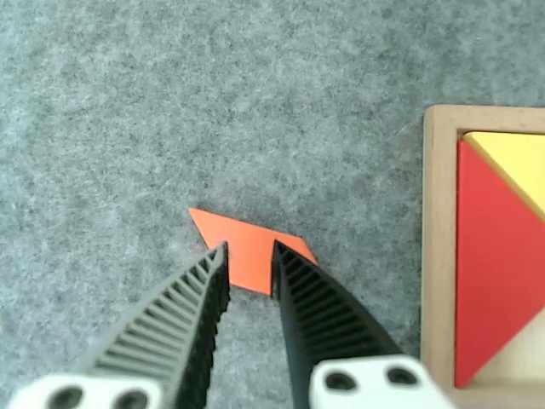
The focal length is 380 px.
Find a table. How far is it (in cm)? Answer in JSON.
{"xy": [128, 103], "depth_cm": 15.6}
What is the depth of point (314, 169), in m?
0.152
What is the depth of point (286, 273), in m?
0.112
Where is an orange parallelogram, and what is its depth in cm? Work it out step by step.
Location: (243, 232)
Edges: (239, 286), (256, 225)
Apparent size = √((256 - 239)² + (286 - 225)²) = 63 px
Real size ≈ 2.4 cm
Depth = focal length · real size / apparent size = 380 · 2.4 / 63 = 14.5 cm
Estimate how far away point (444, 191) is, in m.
0.142
